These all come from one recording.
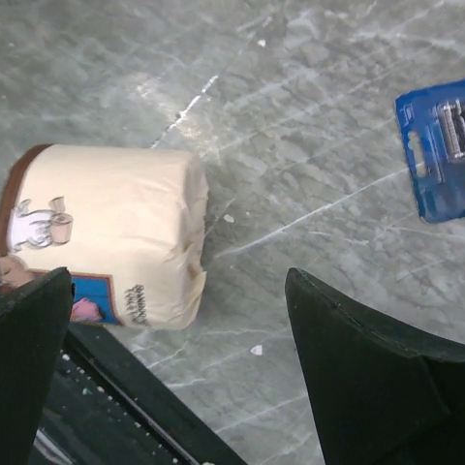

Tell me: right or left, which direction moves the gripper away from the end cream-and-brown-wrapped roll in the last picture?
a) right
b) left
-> a)
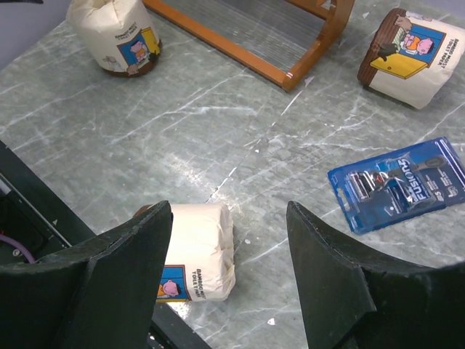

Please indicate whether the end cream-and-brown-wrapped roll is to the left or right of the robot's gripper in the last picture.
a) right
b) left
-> a)
